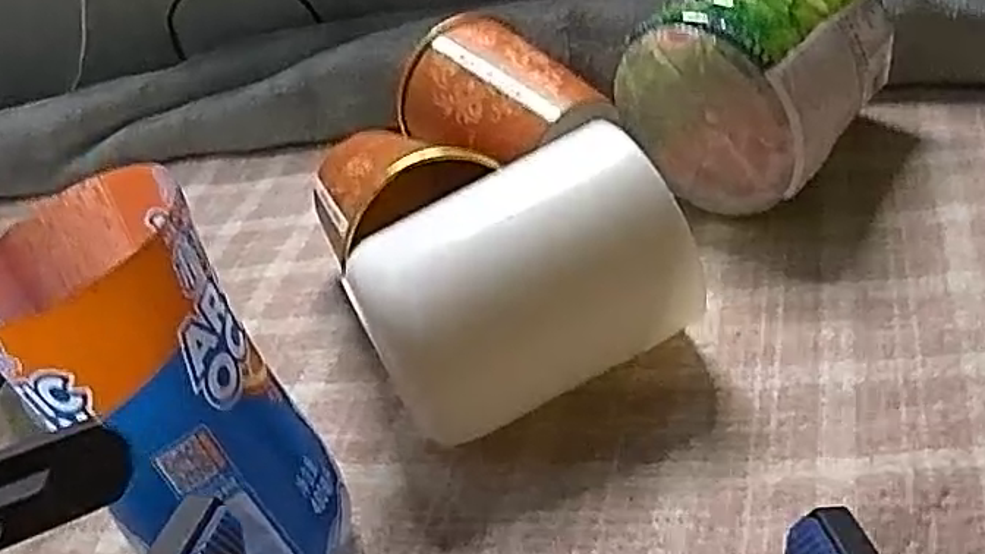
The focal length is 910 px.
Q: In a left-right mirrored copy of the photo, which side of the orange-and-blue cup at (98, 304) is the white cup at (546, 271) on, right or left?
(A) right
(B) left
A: (B)
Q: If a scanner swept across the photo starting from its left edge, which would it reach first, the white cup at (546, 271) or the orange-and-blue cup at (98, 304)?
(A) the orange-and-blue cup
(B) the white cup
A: (A)
